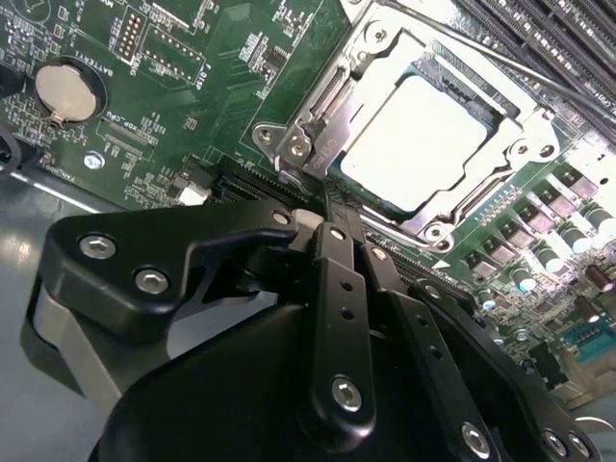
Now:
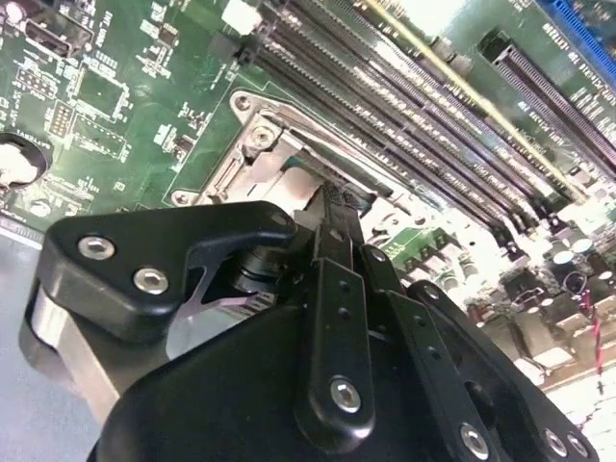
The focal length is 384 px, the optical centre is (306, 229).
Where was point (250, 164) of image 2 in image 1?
[357, 78]
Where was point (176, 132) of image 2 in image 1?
[267, 43]
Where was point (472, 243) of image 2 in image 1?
[604, 181]
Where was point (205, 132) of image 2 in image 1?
[303, 40]
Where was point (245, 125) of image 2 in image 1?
[355, 24]
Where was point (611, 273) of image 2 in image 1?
out of view
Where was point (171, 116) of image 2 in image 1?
[264, 21]
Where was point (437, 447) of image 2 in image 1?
on the gripper
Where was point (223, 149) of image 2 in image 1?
[323, 63]
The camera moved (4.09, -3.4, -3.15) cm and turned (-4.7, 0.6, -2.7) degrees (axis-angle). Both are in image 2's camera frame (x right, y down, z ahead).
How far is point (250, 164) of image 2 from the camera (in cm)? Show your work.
Same point in image 1: (357, 78)
Lens distortion: small
Corrected for the turn = (357, 78) rotated by (4.7, -0.6, 2.7) degrees = (363, 43)
Parallax in y = 43 - 164 = -121 px
Pixels from centre = 43 - 229 = -186 px
Depth = (focal length × move down - pixels from centre × move ahead) / parallax = (384 × (-3.4) - (-186) × (-3.15)) / (-121) = (-1305.6 - 585.9) / (-121) = -1891.5 / (-121) = 15.6 cm
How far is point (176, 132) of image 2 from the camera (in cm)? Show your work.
Same point in image 1: (267, 43)
Lens distortion: small
Corrected for the turn = (267, 43) rotated by (4.7, -0.6, 2.7) degrees = (271, 0)
Parallax in y = 0 - 132 = -132 px
Pixels from centre = 0 - 229 = -229 px
Depth = (focal length × move down - pixels from centre × move ahead) / parallax = (384 × (-3.4) - (-229) × (-3.15)) / (-132) = (-1305.6 - 721.35) / (-132) = -2026.95 / (-132) = 15.4 cm
